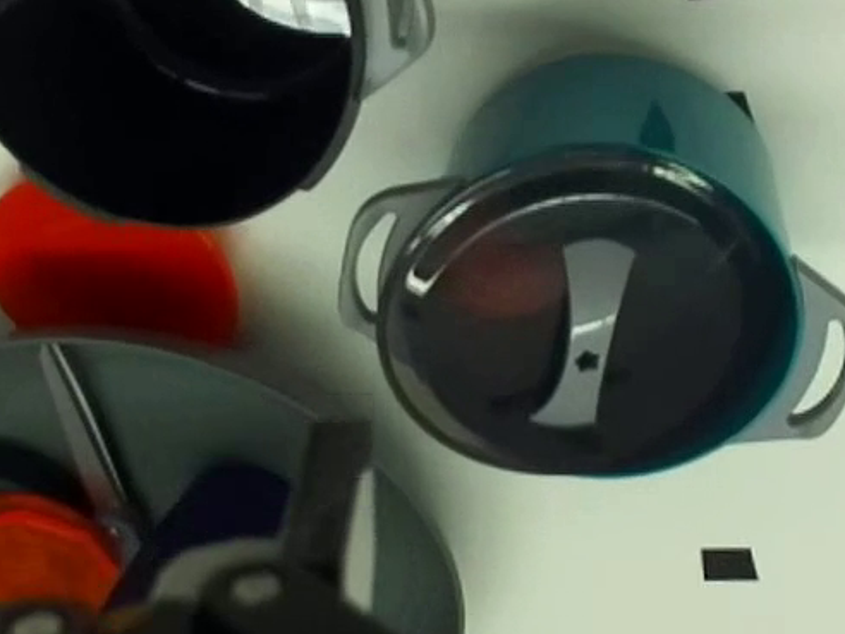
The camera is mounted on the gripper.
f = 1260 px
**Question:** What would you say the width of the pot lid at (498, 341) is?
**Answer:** Maybe 12cm.

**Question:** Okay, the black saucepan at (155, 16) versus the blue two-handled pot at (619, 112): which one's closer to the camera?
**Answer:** Should be the blue two-handled pot.

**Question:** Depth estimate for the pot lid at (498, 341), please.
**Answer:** Close to 36cm.

